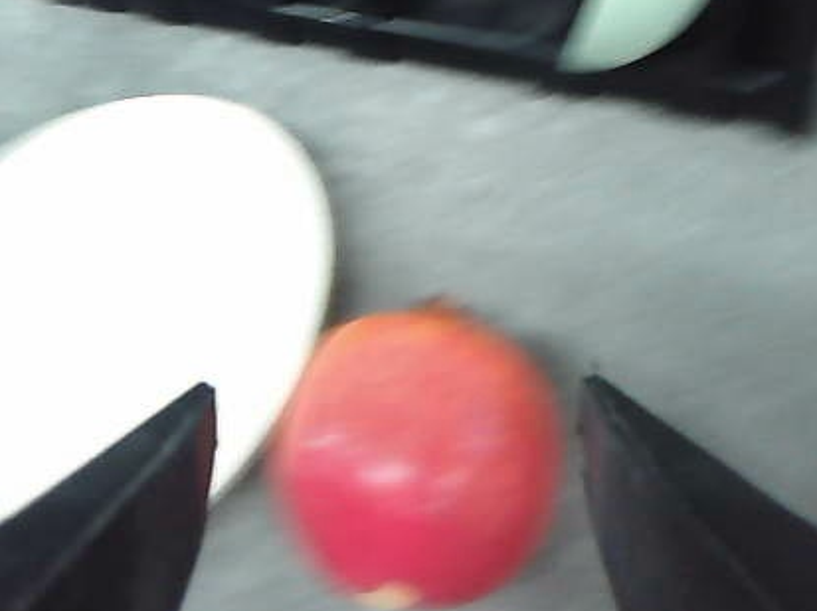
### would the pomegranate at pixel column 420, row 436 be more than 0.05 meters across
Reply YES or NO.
YES.

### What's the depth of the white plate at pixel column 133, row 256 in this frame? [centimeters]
37.4 centimeters.

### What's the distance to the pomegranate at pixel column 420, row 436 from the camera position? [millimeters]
219 millimeters.

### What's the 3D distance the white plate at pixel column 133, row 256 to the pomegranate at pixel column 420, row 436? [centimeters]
19.6 centimeters.

